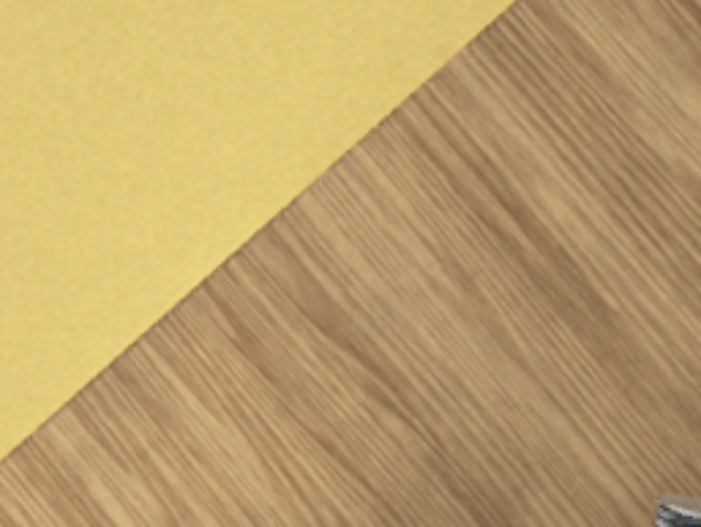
**Question:** Camera distance of the spot at (369, 446)?
**Answer:** 0.40m

**Question:** How far from the camera would you say the spot at (17, 402) is?
**Answer:** 1.35m

**Question:** Between the spot at (195, 25) and the spot at (257, 211), what's the distance?
**Answer:** 0.22m

**Question:** Work out how far the spot at (347, 31) is from the camera's viewpoint.
**Answer:** 1.26m

**Question:** Depth reading at the spot at (195, 25)?
**Answer:** 1.28m

**Question:** Please determine how far apart the spot at (347, 31) and the spot at (17, 402) are.
**Answer:** 0.58m

**Question:** What's the camera's distance to the spot at (115, 238)?
**Answer:** 1.32m

